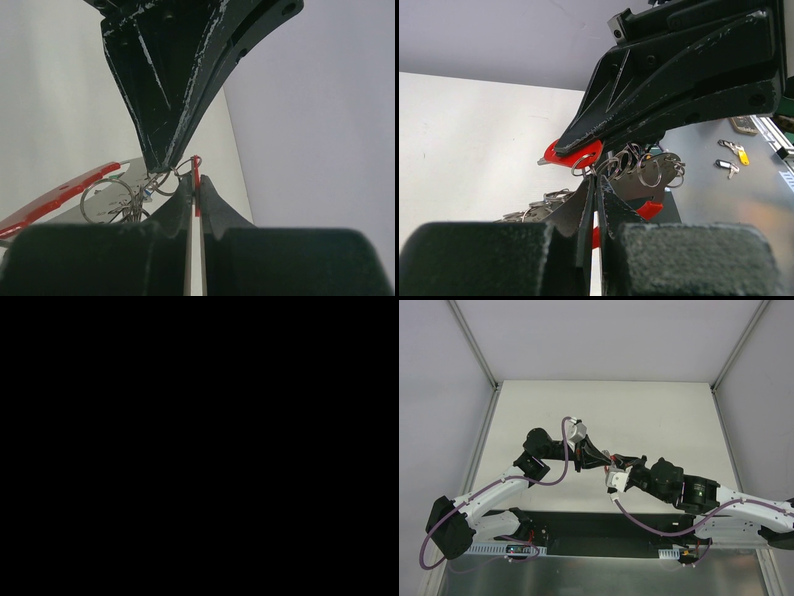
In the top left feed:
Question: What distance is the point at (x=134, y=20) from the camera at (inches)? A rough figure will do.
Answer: 5

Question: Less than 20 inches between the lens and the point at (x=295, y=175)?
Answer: no

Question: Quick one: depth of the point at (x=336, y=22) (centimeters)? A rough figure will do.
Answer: 61

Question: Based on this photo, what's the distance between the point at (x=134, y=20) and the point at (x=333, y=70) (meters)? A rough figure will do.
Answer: 0.65

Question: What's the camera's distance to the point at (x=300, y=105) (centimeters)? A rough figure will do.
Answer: 68

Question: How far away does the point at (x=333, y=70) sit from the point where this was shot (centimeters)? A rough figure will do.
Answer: 62

